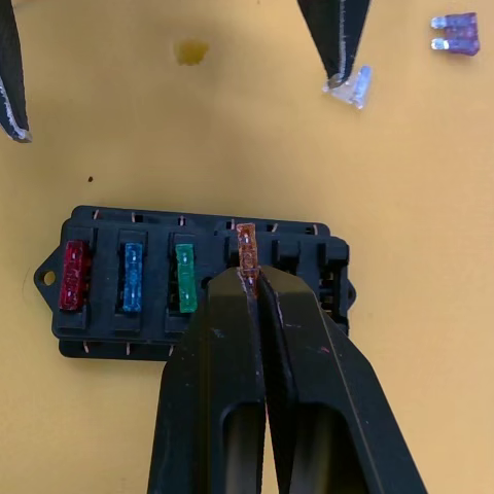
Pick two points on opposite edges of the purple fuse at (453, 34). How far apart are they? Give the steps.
Actual span ≈ 1.6 cm
Edge pixels: (438, 35), (478, 34)
Span in the image = √((478 − 438)² + (35 − 34)²) = 40 px
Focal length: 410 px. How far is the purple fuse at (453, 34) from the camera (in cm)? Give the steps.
Depth = focal length × actual span / span in the image = 410 × 1.6 / 40 = 16.4 cm
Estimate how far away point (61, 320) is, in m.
0.12
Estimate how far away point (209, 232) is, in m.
0.13
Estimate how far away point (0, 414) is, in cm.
13.4
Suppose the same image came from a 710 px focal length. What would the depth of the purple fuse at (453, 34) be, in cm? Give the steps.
Depth = focal length × actual span / span in the image = 710 × 1.6 / 40 = 28.4 cm
